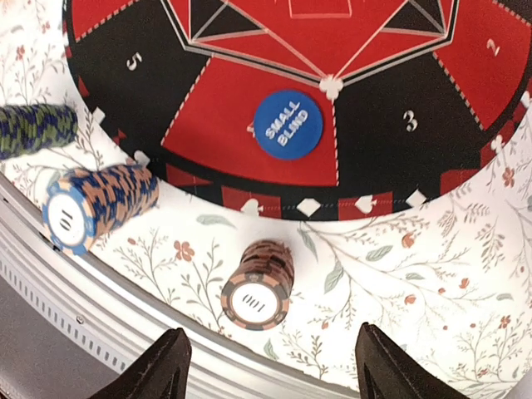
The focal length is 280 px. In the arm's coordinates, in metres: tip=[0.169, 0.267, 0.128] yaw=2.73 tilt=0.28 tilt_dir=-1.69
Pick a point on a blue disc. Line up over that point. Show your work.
Blue disc: pixel (288, 118)
Going straight down, the gripper lands at: (280, 266)
Gap right in the picture ≈ 0.006 m
Gap up in the picture ≈ 0.089 m
Picture right, in the arm's axes = (cos(yaw), sin(yaw)) = (cos(2.73), sin(2.73)) = (-0.916, 0.400)
Picture up, in the arm's axes = (-sin(yaw), cos(yaw)) = (-0.400, -0.916)
Move = gap right × picture right + gap up × picture up = 0.006 × (-0.916, 0.400) + 0.089 × (-0.400, -0.916) = (-0.041, -0.079) m
Goal = tip + move = (0.169, 0.267) + (-0.041, -0.079) = (0.128, 0.188) m
Distance to move = √((-0.041)² + (-0.079)²) = 0.089 m
Lined up before moving (within 0.02 m)? 0.089 ≥ 0.02, so no
